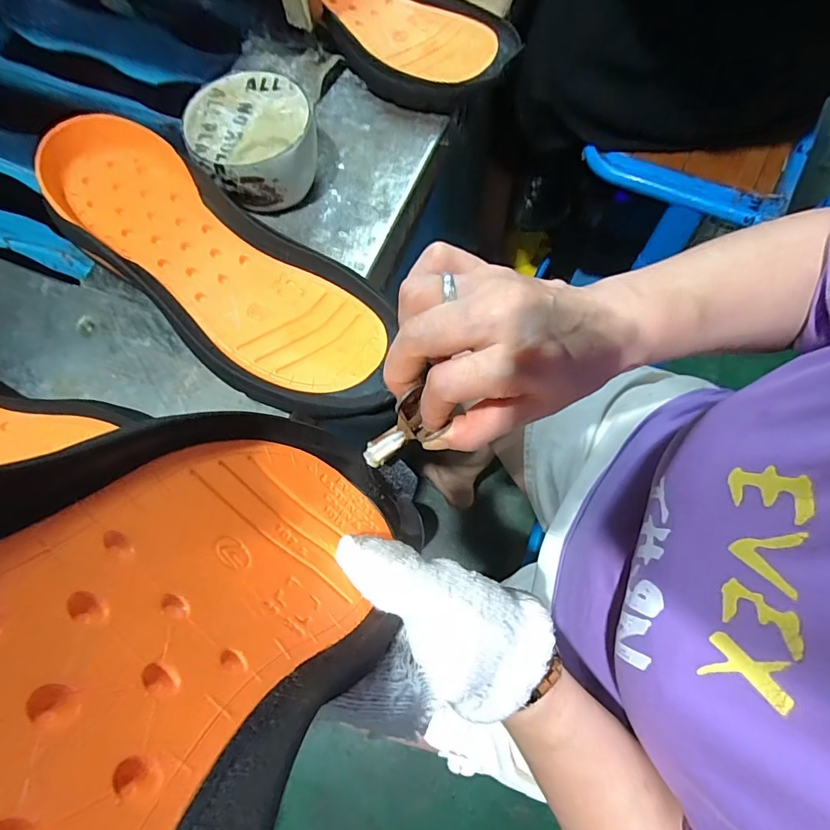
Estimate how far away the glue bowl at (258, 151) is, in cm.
40.6
